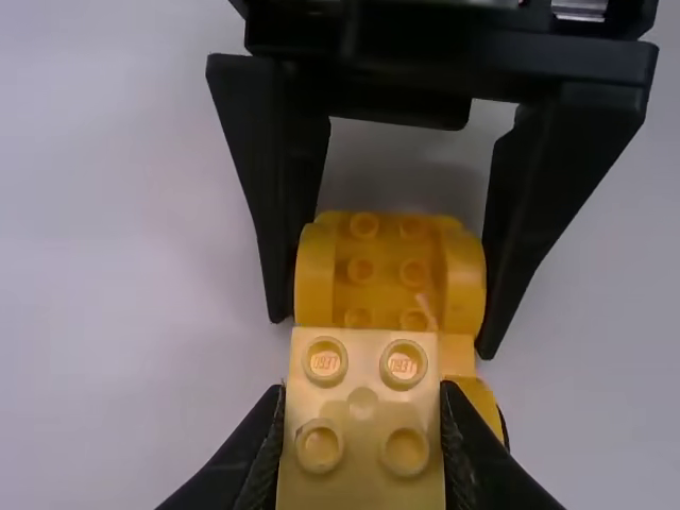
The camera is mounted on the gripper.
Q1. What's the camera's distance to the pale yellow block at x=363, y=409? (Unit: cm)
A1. About 8.6 cm from the camera.

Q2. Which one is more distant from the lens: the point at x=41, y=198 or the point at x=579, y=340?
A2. the point at x=41, y=198

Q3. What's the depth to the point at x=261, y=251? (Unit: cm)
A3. 12.6 cm.

